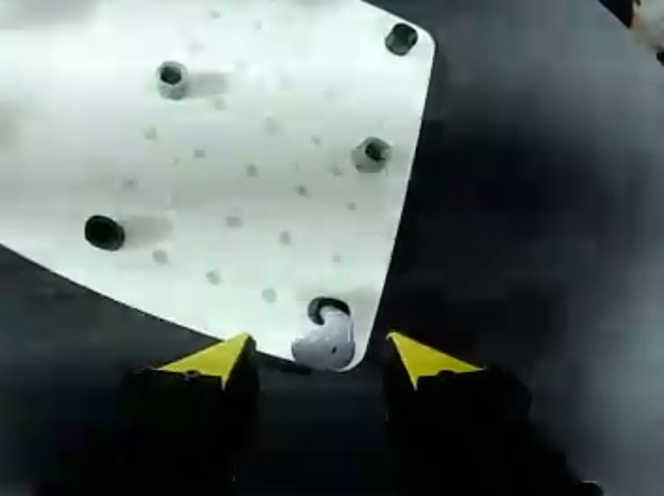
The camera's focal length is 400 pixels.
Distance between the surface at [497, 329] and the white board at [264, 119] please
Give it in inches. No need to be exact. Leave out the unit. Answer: 5
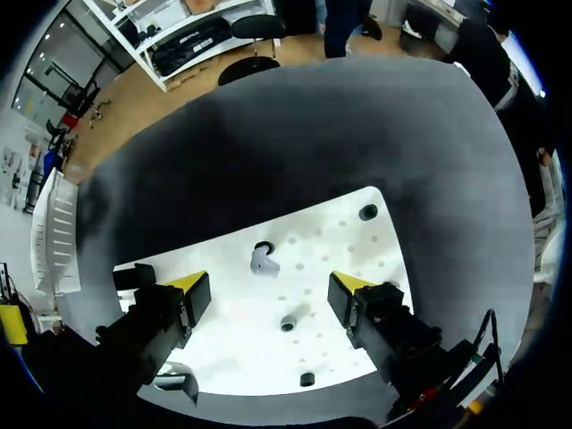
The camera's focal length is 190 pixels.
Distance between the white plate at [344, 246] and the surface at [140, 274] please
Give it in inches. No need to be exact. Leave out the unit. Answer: 7
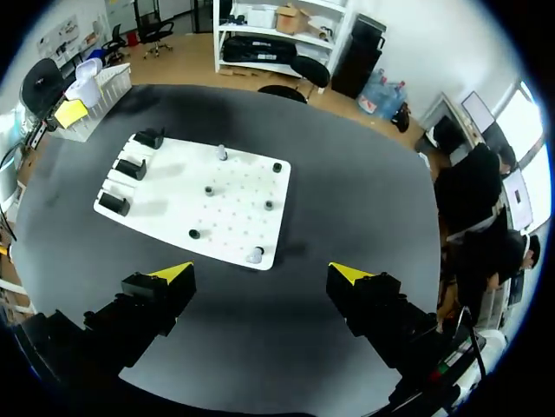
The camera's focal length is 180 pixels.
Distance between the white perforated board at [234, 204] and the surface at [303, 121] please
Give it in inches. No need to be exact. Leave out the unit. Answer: 9
